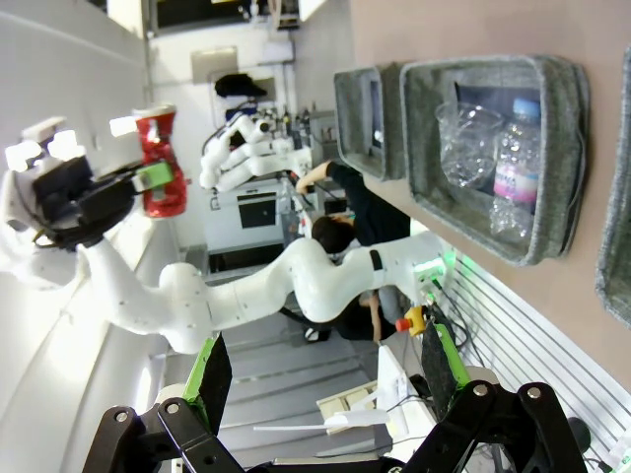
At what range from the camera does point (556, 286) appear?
373 mm

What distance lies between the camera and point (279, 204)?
308.7cm

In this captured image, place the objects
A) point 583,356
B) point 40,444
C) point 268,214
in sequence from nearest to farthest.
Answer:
point 583,356
point 40,444
point 268,214

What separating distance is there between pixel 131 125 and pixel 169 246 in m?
1.772

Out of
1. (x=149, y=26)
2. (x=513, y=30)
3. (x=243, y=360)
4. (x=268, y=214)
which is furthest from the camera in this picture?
(x=149, y=26)

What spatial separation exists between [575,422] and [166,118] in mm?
781

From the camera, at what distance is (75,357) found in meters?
2.011

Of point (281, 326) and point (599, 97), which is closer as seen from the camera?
point (599, 97)

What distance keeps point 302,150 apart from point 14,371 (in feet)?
7.122

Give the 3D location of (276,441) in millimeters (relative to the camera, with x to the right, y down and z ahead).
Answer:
(-356, 1877, 3127)

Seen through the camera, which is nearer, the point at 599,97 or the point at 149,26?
the point at 599,97

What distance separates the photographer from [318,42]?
12.454 feet

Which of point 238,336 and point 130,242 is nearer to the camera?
point 130,242

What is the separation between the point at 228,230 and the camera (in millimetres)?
5234

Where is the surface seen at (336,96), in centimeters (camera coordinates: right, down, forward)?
(5.7, -37.3, 83.5)

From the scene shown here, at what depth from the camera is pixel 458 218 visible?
19.22 inches

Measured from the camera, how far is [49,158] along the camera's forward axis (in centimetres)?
33.9

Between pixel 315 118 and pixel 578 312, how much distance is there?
6.876 ft

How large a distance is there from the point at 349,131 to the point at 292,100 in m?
4.969

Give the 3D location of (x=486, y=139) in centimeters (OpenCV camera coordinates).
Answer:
(24.2, -15.1, 44.9)

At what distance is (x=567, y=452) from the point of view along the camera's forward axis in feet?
0.214

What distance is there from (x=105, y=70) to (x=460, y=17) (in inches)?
162.11

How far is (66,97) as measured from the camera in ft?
7.851
